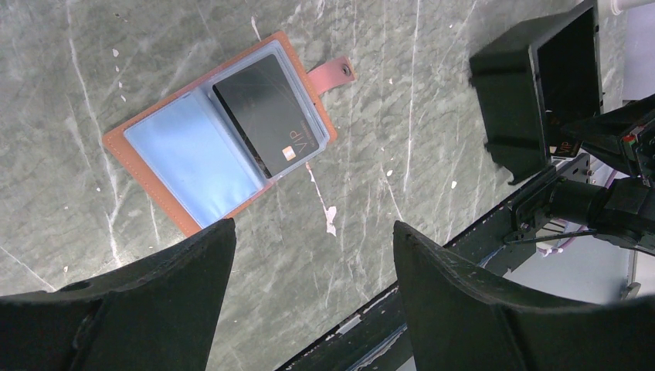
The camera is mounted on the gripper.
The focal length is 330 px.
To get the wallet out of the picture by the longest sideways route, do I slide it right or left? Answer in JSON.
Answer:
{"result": "right"}
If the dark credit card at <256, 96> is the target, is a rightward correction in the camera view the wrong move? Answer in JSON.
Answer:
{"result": "yes"}
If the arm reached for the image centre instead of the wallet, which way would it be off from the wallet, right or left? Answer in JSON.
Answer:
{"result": "right"}
